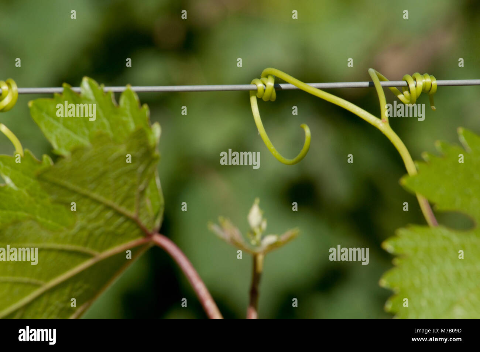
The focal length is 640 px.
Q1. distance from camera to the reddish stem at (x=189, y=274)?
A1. 207 mm

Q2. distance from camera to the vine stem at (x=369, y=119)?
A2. 234 mm

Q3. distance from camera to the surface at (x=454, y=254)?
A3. 206 mm

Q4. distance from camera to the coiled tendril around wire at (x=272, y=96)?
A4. 249 mm

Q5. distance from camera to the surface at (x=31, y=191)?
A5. 221 mm

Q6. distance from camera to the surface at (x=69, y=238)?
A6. 217 mm

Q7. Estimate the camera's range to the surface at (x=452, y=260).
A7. 206 mm

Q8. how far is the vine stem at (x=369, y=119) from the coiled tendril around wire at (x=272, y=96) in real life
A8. 39 mm

